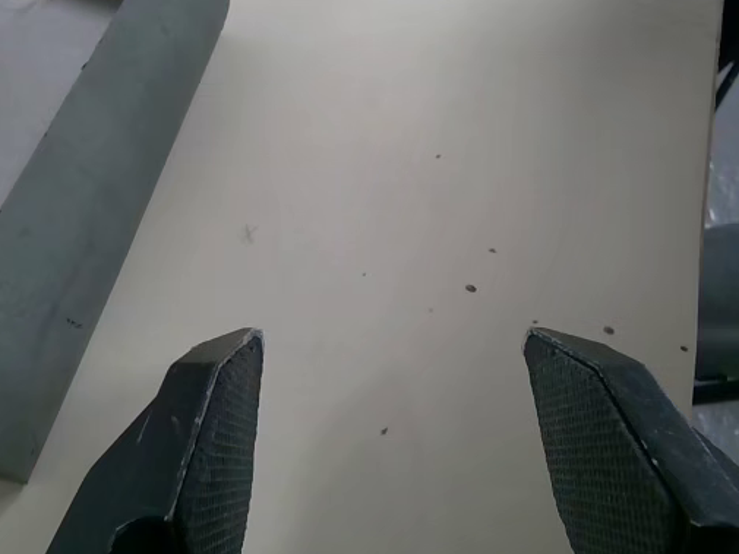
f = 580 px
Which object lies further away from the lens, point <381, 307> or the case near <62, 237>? Point <381, 307> is more distant.
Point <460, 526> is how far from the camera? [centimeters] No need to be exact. It's roughly 11 centimeters from the lens.
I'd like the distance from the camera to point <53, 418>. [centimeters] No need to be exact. 11 centimeters, roughly.
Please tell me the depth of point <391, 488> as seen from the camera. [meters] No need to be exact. About 0.12 meters from the camera.
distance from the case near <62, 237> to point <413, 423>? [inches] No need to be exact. Roughly 3 inches in a straight line.
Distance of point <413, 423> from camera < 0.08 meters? no
